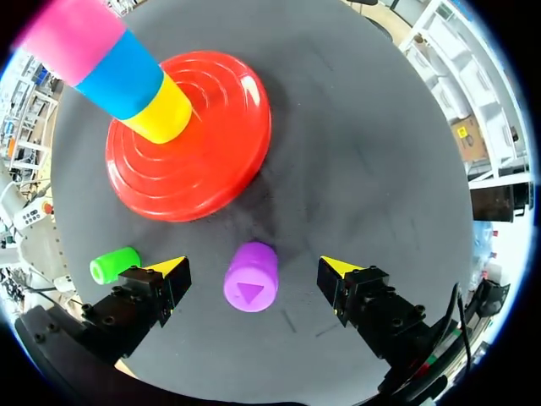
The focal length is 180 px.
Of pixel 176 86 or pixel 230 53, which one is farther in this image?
pixel 230 53

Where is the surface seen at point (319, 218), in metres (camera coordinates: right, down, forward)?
(0.047, 0.017, 0.137)

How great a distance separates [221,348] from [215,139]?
20.1 centimetres

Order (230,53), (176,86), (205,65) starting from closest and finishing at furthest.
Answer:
1. (176,86)
2. (205,65)
3. (230,53)

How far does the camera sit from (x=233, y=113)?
4.76 inches

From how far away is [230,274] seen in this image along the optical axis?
3.73 inches

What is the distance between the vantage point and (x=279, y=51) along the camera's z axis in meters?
0.146

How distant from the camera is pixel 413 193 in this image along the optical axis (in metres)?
0.131

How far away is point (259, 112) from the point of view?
0.400ft

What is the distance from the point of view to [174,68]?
12.8cm

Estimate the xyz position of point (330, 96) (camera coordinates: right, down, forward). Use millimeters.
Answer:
(67, -96, 141)

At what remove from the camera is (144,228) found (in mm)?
145

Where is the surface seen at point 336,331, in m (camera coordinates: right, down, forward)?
(0.076, 0.133, 0.129)

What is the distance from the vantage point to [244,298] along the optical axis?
3.59 inches

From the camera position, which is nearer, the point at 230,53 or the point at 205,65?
the point at 205,65

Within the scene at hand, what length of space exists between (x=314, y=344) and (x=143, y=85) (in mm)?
251

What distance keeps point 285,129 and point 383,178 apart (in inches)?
3.92

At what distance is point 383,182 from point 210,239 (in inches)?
6.33

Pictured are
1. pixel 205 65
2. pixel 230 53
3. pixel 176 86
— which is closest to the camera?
pixel 176 86

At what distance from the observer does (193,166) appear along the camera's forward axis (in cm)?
12.2

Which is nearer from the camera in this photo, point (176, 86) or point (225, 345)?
point (176, 86)

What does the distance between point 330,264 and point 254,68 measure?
0.182 meters

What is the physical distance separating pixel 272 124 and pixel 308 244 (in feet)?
0.340
